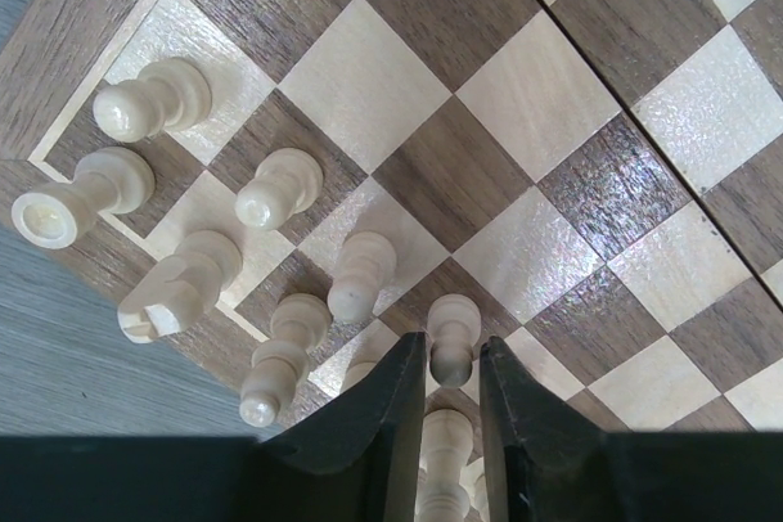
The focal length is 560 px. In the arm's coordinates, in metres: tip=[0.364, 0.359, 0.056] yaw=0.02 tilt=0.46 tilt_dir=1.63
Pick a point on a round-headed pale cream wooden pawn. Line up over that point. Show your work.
Round-headed pale cream wooden pawn: at (161, 102)
Spot straight below the gripper: (448, 343)
Gap right in the image ≈ -0.061 m
Gap up in the image ≈ 0.063 m
Image right, in the arm's axes = (cos(yaw), sin(yaw)) = (cos(0.02), sin(0.02)) = (1.000, 0.020)
Image up, in the arm's axes = (-sin(yaw), cos(yaw)) = (-0.020, 1.000)
Move = gap right · image right + gap up · image up = -0.061 · (1.000, 0.020) + 0.063 · (-0.020, 1.000) = (-0.062, 0.062) m
Goal = tip + move = (0.364, 0.359) + (-0.062, 0.062) = (0.302, 0.421) m
Distance to move = √((-0.062)² + 0.062²) = 0.088 m
Lined up already (within 0.02 m)? 0.088 ≥ 0.02, so no
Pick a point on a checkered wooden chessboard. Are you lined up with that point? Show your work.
Checkered wooden chessboard: at (733, 274)
Spot straight below the gripper: (448, 343)
Gap right in the image ≈ 0.079 m
Gap up in the image ≈ 0.015 m
Image right, in the arm's axes = (cos(yaw), sin(yaw)) = (cos(0.02), sin(0.02)) = (1.000, 0.020)
Image up, in the arm's axes = (-sin(yaw), cos(yaw)) = (-0.020, 1.000)
Move = gap right · image right + gap up · image up = 0.079 · (1.000, 0.020) + 0.015 · (-0.020, 1.000) = (0.079, 0.017) m
Goal = tip + move = (0.364, 0.359) + (0.079, 0.017) = (0.443, 0.376) m
Distance to move = √(0.079² + 0.017²) = 0.081 m
Lined up (within 0.02 m)? 0.081 ≥ 0.02, so no
